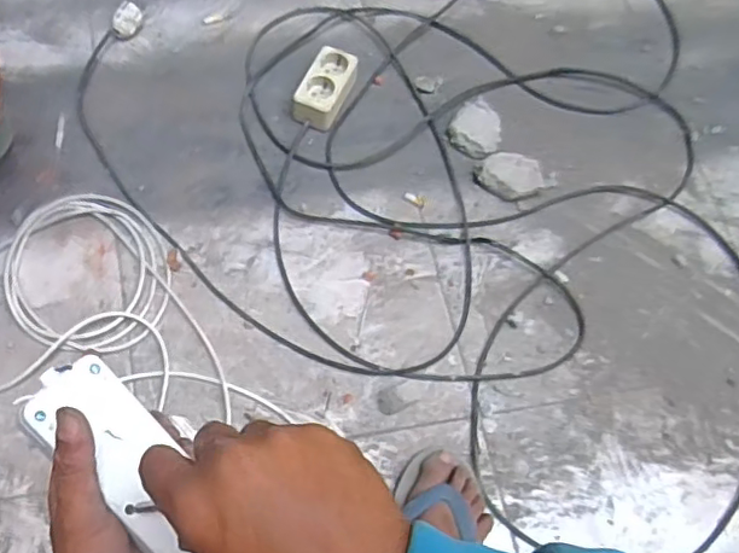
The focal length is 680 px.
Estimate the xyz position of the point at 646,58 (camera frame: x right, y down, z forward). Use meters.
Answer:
(0.394, -0.306, 1.107)

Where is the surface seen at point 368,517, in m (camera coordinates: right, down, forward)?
(0.000, 0.090, 0.245)

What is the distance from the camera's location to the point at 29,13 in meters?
1.002

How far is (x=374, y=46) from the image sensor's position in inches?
41.04

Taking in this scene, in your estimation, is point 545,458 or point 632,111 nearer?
point 545,458

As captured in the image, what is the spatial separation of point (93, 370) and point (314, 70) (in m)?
0.699

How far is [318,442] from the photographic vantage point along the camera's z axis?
0.262m

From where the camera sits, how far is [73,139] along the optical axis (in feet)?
2.983

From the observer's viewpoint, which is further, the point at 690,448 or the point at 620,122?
the point at 620,122

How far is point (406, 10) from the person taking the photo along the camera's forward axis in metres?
1.098

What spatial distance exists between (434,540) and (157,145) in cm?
79.4

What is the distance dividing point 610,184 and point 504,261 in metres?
0.203

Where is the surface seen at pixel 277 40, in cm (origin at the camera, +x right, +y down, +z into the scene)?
(-13.9, -33.2, 103.1)

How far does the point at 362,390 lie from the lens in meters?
0.809

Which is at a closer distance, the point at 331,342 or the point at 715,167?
the point at 331,342

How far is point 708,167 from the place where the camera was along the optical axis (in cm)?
103.3

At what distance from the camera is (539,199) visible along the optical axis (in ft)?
3.148

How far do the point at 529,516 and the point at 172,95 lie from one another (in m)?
0.718

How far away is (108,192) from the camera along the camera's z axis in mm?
881

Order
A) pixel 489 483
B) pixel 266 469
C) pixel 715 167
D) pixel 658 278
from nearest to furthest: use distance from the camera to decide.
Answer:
pixel 266 469 < pixel 489 483 < pixel 658 278 < pixel 715 167

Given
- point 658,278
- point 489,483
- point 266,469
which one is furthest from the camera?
point 658,278

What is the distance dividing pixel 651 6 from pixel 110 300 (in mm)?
919

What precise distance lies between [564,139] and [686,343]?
32.0cm
